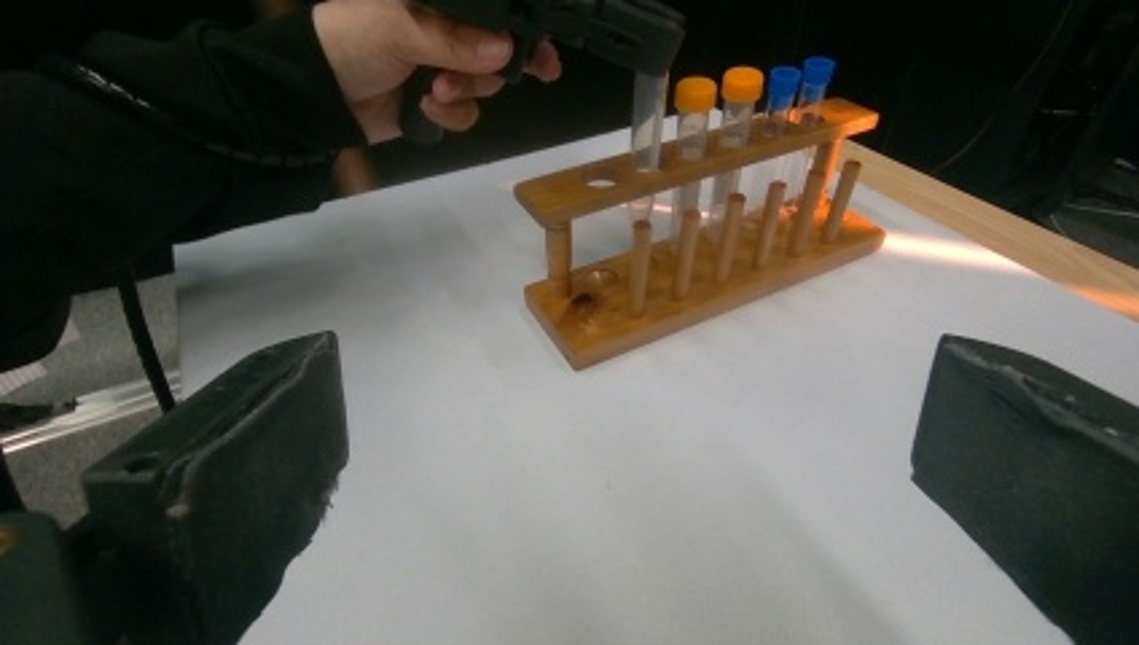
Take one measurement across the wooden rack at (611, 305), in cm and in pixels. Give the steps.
Actual size ~ 19.3 cm
Opposite edges: (549, 275), (852, 189)
Size in the image = sqrt((852 - 549)**2 + (275 - 189)**2) = 315 px
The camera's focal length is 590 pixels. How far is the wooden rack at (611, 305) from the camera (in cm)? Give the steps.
Depth = focal length * actual size / size in the image = 590 * 19.3 / 315 = 36.1 cm
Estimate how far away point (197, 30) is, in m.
0.279
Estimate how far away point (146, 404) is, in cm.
116.0
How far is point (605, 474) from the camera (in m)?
0.271
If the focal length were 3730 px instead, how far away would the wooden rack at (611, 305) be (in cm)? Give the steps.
Depth = focal length * actual size / size in the image = 3730 * 19.3 / 315 = 228.5 cm
